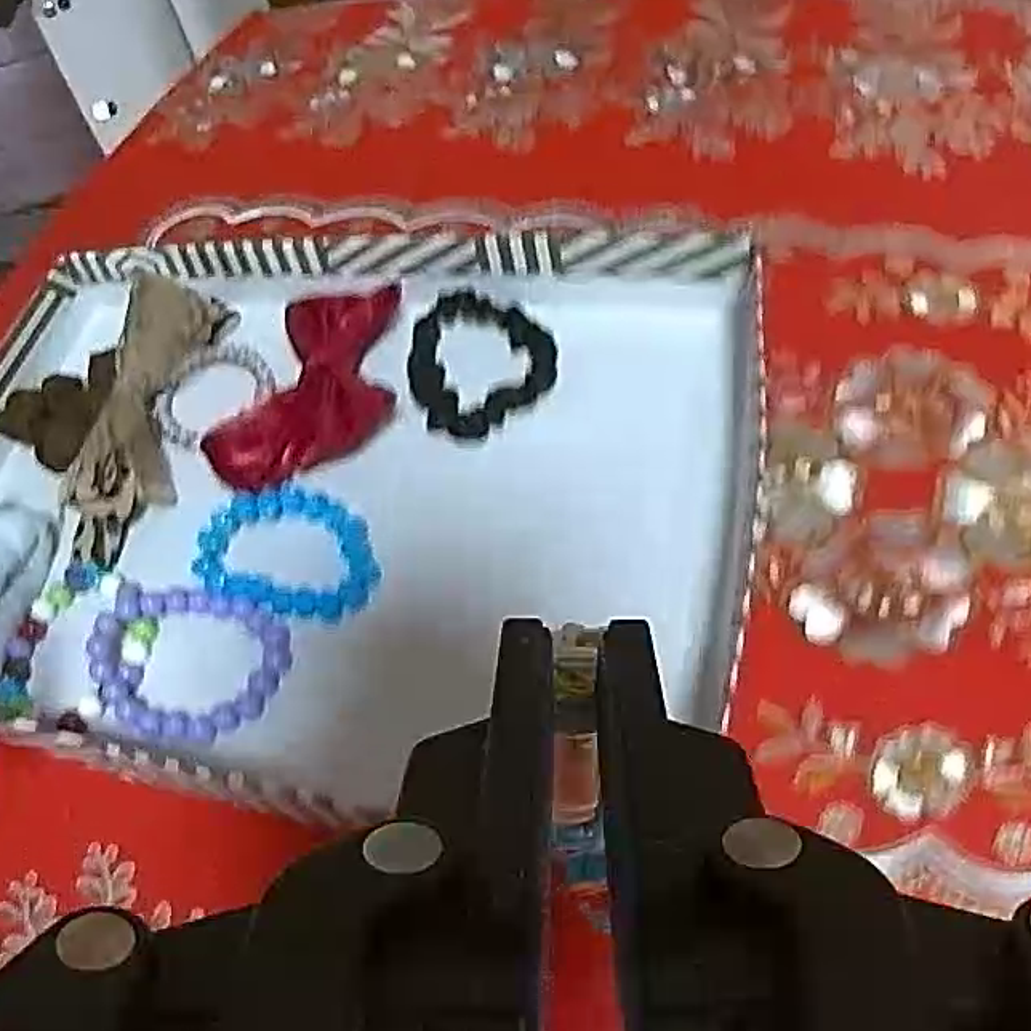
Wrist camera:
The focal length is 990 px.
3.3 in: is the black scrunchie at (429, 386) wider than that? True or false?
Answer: False
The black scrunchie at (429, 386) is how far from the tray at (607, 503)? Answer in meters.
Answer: 0.090 m
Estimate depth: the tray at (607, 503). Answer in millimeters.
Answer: 339 mm
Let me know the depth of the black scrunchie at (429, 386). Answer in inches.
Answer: 15.1 in
